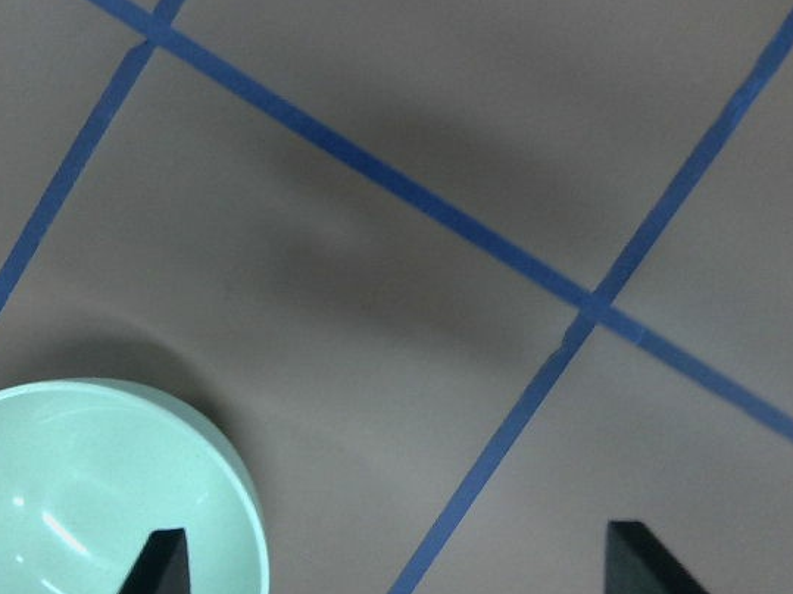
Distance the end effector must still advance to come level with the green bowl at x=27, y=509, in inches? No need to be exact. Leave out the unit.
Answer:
6
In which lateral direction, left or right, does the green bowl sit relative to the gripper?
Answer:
left
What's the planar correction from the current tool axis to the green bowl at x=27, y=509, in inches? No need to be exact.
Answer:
6 left, then 2 down
